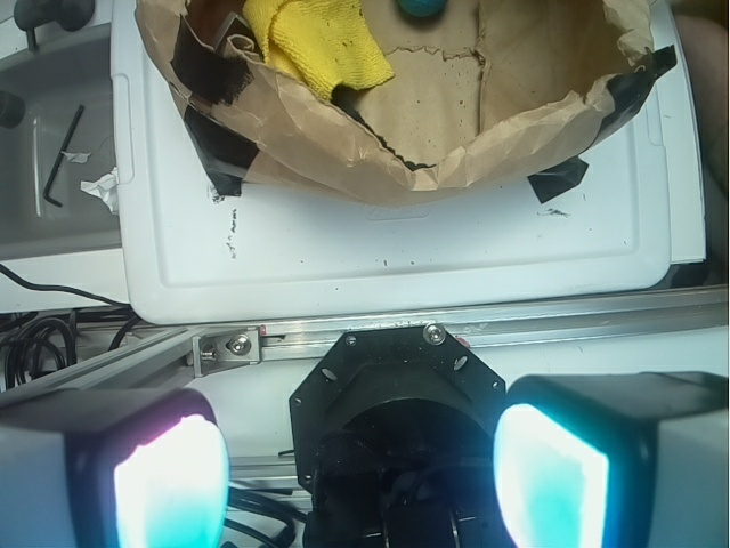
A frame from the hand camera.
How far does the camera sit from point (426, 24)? 27.5 cm.
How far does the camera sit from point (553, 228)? 27.8 cm.
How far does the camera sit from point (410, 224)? 28.2 cm.
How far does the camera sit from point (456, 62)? 27.4 cm.
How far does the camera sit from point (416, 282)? 28.0 cm.
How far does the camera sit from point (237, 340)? 28.3 cm.
